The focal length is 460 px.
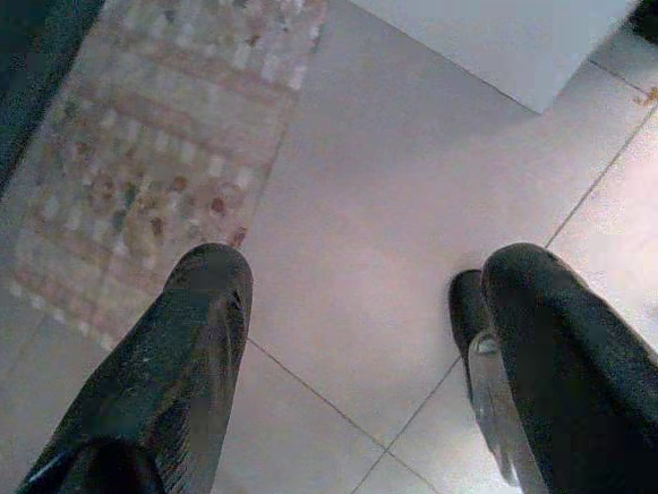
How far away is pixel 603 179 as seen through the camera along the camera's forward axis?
0.559 m

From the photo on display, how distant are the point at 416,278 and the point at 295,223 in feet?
0.597

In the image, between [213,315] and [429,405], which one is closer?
[213,315]

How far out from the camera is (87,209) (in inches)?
28.78

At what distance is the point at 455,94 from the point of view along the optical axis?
59.5 cm

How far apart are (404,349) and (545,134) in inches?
12.84

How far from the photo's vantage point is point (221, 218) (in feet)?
2.216

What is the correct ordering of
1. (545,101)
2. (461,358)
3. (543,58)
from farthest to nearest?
(461,358)
(545,101)
(543,58)

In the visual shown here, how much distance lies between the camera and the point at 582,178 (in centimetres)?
56.3

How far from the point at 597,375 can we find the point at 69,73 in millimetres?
855

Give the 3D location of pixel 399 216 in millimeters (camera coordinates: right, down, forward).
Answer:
(93, -39, 616)

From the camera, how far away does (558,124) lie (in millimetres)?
569

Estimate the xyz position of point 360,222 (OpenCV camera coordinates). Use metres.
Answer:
(0.042, -0.033, 0.628)

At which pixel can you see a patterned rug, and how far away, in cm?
[155,151], 70.0 cm

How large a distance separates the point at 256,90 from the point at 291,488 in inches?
22.34

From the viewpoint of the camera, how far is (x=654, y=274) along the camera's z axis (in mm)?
544

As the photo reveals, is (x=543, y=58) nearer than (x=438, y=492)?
Yes

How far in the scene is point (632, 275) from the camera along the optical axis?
54.9cm
